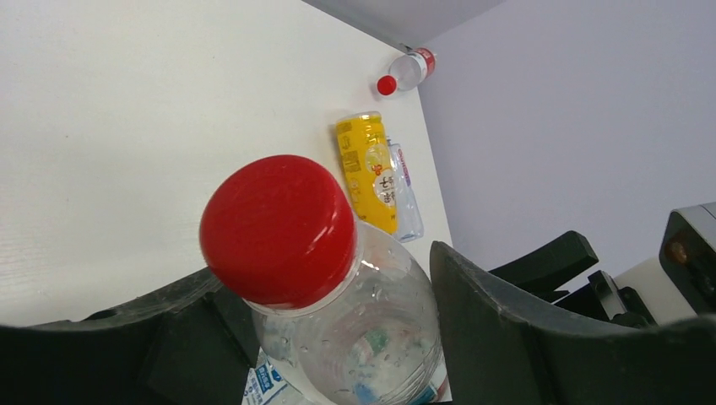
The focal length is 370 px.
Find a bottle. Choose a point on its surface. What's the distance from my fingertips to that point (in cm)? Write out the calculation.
Where the fingertips would meet: pixel (351, 247), depth ≈ 14.9 cm
Bottle: pixel (411, 67), depth ≈ 69.7 cm
Ahead = object depth - fingertip depth = 69.7 - 14.9 = 54.8 cm
Right of the fingertips ≈ 9.7 cm
Down from the fingertips ≈ -28.1 cm
Straight-line distance = √(ahead² + right² + down²) = √(54.8² + 9.7² + (-28.1)²) = 62.3 cm
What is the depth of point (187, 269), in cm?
33.1
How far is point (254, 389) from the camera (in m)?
0.290
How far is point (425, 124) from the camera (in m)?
0.841
